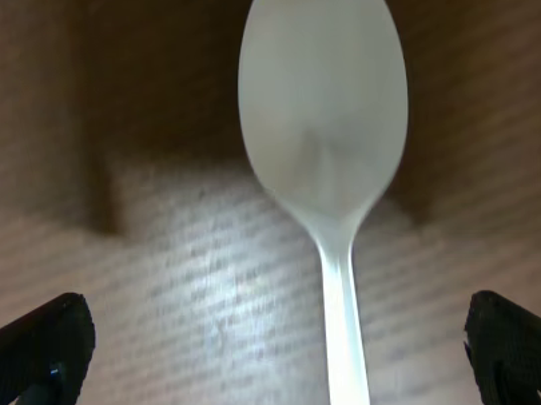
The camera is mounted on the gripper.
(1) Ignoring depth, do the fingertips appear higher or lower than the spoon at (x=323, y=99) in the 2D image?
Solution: The fingertips are lower in the 2D image.
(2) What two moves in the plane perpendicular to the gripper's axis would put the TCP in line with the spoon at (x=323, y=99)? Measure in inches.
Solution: It's 0.5 in right and 1.7 in up.
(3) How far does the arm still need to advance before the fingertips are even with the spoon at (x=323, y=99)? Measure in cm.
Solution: I'd say 3.1 cm.
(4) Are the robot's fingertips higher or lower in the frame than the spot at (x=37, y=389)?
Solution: The robot's fingertips are higher in the frame.
